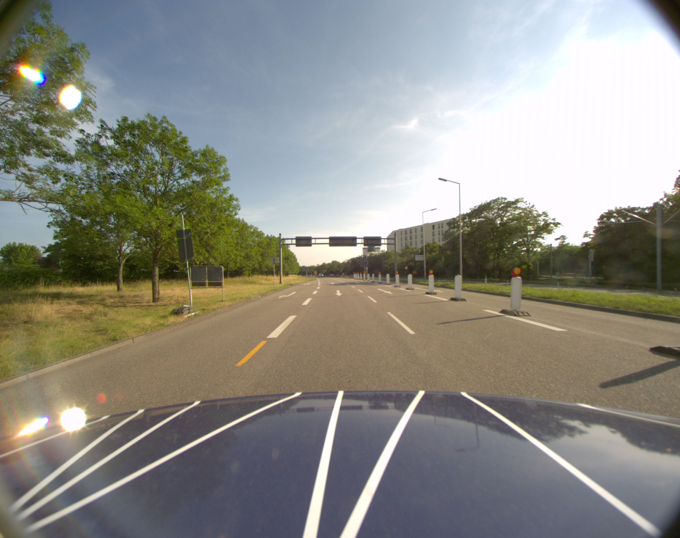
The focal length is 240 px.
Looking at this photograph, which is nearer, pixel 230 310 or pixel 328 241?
pixel 230 310

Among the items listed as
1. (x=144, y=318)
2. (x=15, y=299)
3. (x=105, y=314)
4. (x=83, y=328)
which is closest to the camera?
(x=83, y=328)

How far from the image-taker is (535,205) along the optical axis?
32160mm

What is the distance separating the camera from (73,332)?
7457 mm

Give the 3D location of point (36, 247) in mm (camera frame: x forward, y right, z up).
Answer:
(68286, -87185, 7011)

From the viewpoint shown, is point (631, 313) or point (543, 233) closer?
point (631, 313)

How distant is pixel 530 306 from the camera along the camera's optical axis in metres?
9.78

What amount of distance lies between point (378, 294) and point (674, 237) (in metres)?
35.2

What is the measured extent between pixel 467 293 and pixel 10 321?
2207 centimetres

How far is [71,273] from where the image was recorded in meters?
25.6

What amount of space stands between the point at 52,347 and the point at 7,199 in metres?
4.57

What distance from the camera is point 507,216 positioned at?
122 ft

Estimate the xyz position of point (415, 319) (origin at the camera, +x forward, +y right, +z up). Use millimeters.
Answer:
(8015, 2488, -1602)

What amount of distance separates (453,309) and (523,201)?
3561 cm

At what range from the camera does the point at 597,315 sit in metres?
7.71

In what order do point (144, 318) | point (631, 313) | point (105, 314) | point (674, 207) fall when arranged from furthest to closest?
point (674, 207) > point (105, 314) > point (144, 318) > point (631, 313)

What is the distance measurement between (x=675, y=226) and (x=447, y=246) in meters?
22.1

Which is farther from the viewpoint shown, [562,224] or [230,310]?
[562,224]

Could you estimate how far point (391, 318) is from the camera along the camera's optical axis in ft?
27.3

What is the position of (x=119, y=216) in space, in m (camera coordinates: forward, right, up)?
(7.78, -7.23, 1.79)

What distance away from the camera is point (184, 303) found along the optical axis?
13717 mm

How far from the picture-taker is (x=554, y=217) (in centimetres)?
3039

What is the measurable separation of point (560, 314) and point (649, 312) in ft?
6.85
